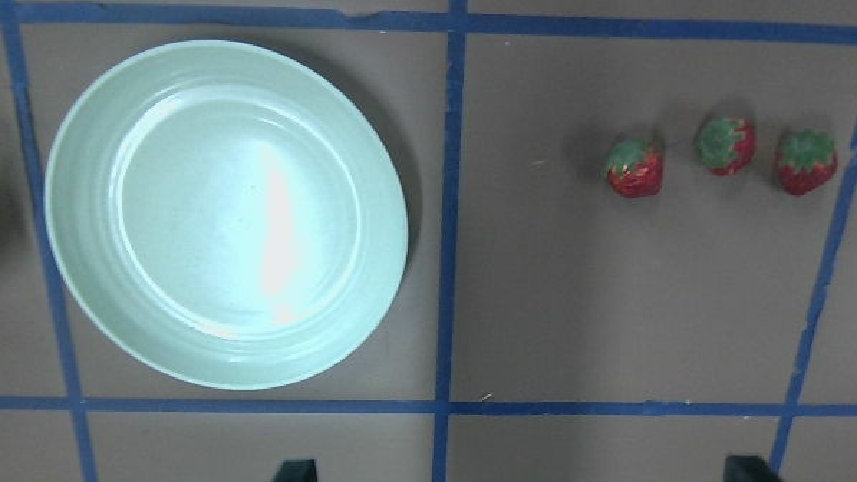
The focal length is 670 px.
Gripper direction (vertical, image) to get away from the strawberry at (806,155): down.
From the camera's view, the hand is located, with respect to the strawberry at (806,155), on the left.
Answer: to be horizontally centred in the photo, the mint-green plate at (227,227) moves right.
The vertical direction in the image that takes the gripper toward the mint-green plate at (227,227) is up.
